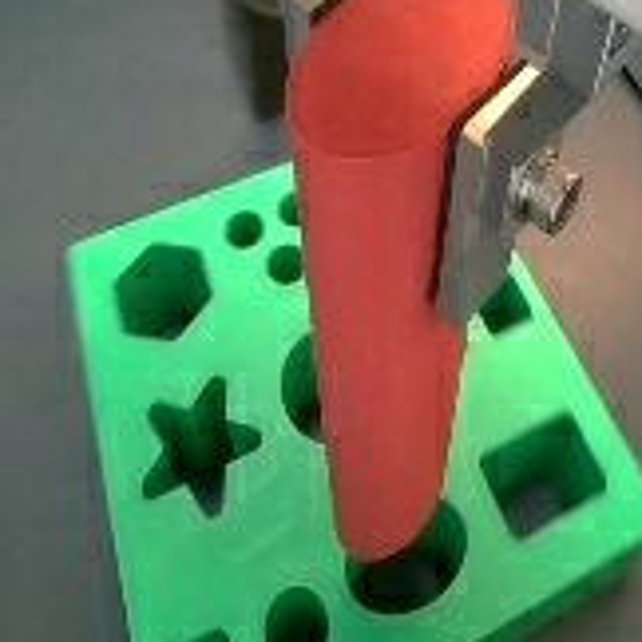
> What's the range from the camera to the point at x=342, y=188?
Somewhere near 112 mm.
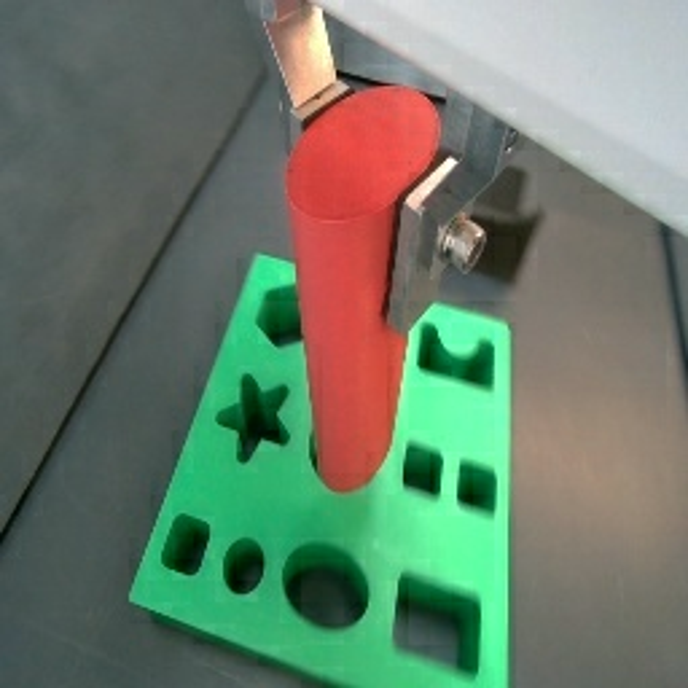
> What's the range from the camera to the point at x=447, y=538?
Somewhere near 280 mm.
